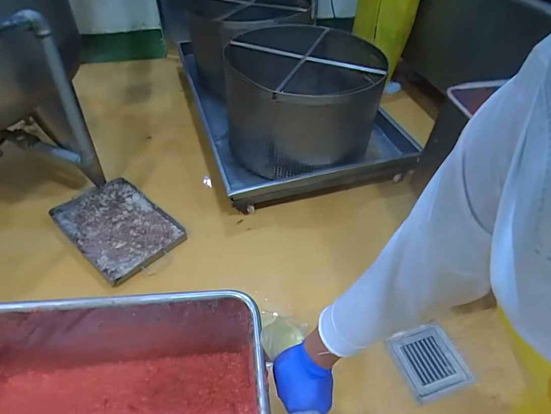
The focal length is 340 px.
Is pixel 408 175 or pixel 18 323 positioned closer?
pixel 18 323

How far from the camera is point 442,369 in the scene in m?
1.282

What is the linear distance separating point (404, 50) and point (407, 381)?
221.8cm

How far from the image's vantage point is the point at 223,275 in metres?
1.505

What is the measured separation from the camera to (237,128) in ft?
5.065

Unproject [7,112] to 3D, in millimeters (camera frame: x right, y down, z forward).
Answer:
(-1078, -381, 1377)

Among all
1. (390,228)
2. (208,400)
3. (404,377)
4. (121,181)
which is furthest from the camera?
(121,181)

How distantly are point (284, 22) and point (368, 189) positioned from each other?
110.9 centimetres

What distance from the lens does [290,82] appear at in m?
1.511

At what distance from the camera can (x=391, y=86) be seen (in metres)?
2.610

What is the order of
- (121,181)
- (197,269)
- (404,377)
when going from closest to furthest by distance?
1. (404,377)
2. (197,269)
3. (121,181)

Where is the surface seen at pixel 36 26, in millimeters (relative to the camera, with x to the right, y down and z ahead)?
(-787, -596, 1127)

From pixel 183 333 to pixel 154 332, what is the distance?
0.063 meters

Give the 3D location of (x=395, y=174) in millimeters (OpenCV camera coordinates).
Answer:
(664, -180, 1896)

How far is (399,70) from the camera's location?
2.601 m

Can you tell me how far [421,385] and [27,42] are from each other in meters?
1.819

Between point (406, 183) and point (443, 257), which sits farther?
point (406, 183)

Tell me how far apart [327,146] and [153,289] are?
1068mm

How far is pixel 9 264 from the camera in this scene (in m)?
1.494

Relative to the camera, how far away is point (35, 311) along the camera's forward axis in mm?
622

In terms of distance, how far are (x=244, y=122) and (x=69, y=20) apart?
3.970ft

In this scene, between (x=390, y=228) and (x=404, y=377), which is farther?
(x=390, y=228)

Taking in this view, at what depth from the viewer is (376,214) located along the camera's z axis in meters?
1.786
